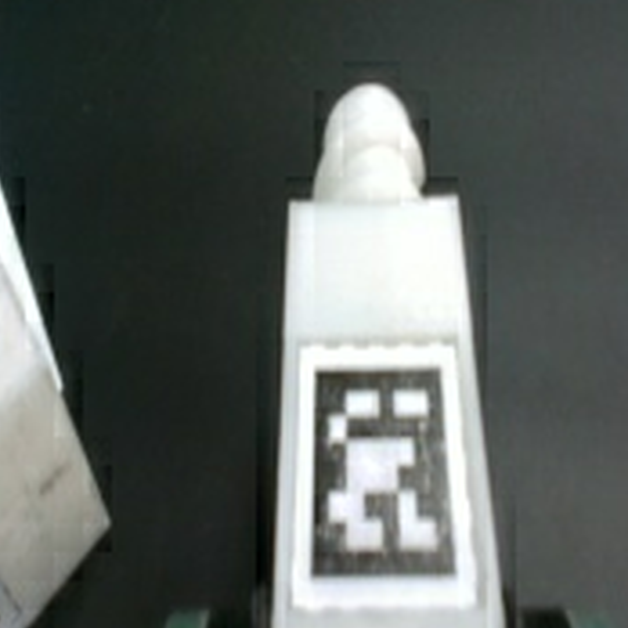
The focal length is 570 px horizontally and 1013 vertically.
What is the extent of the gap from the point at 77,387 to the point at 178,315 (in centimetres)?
2.3

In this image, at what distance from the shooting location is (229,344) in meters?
0.131

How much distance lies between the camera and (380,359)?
78 millimetres

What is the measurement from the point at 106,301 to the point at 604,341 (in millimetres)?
115

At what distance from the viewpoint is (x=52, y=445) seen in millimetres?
100

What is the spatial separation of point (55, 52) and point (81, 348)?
0.069 meters

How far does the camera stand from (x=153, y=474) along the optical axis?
0.395 ft

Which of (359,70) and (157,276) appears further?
(359,70)

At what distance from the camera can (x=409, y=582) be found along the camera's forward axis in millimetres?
67

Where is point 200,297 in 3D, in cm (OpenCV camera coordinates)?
(-2.7, -0.2, 13.7)

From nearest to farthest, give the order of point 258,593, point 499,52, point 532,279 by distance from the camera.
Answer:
point 258,593 < point 532,279 < point 499,52

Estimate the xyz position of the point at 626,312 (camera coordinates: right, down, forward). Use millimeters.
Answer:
(71, 0, 127)

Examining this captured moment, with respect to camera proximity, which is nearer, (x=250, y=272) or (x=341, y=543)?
(x=341, y=543)

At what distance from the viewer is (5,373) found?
0.094 meters

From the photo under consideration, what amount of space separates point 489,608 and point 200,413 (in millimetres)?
75

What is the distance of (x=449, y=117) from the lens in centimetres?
15.5

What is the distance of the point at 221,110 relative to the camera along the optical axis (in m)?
0.162

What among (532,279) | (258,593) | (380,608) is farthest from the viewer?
(532,279)

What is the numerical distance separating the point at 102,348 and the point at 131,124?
0.044 metres

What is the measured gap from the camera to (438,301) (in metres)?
0.080

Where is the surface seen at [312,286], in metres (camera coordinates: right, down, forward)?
(0.000, -0.002, 0.084)

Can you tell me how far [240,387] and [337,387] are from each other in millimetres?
54

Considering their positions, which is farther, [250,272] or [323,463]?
[250,272]
